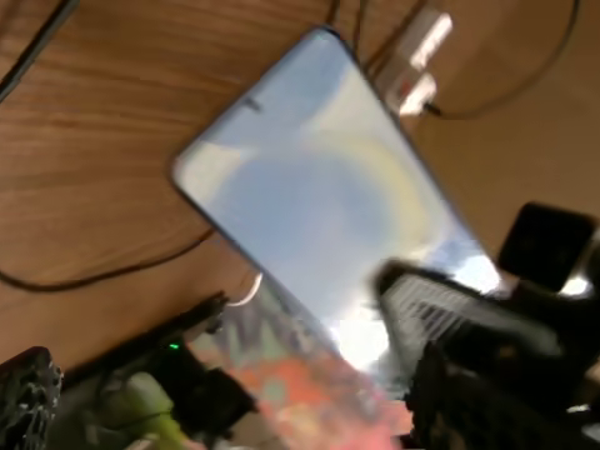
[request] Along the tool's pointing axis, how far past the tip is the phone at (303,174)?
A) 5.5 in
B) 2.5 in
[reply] B) 2.5 in
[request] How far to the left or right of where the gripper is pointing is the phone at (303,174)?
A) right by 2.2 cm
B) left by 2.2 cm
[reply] A) right by 2.2 cm
